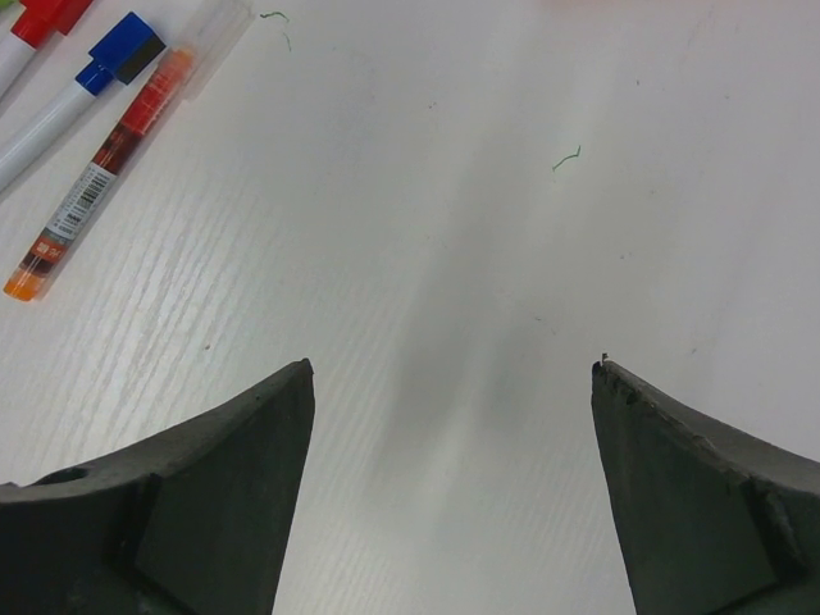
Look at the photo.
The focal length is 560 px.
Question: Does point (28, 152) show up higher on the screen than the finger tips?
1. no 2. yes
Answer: 2. yes

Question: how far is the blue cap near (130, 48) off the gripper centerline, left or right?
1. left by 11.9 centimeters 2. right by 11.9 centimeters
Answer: 1. left by 11.9 centimeters

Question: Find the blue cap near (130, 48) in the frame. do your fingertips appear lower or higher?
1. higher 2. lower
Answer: 2. lower

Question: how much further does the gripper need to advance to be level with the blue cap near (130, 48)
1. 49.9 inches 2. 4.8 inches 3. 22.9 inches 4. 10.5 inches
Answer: 2. 4.8 inches

